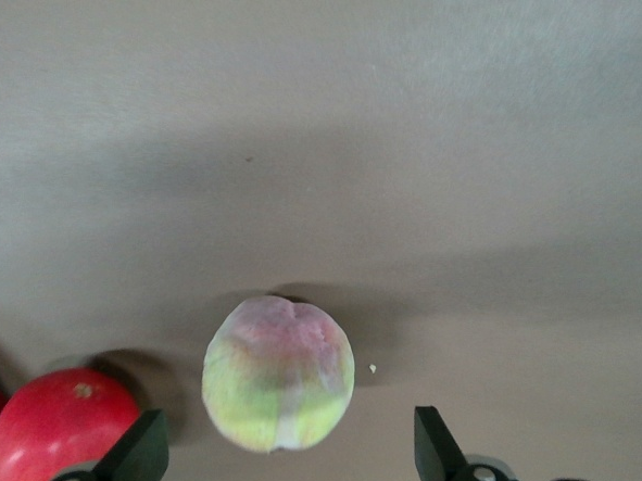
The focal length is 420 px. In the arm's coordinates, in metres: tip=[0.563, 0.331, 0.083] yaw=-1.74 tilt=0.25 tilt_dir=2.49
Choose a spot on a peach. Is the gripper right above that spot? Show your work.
Peach: pixel (278, 369)
Where the gripper would land: (300, 378)
Offset right in the picture ≈ -0.010 m
Offset up in the picture ≈ 0.003 m
Picture right, in the arm's axes = (cos(yaw), sin(yaw)) = (cos(-1.74), sin(-1.74)) = (-0.168, -0.986)
Picture up, in the arm's axes = (-sin(yaw), cos(yaw)) = (0.986, -0.168)
Move = offset right · picture right + offset up · picture up = -0.010 · (-0.168, -0.986) + 0.003 · (0.986, -0.168) = (0.005, 0.009) m
Goal = tip + move = (0.563, 0.331) + (0.005, 0.009) = (0.568, 0.340) m
Length of the move = √(0.005² + 0.009²) = 0.010 m
Lined up (within 0.02 m)? 0.010 < 0.02, so yes
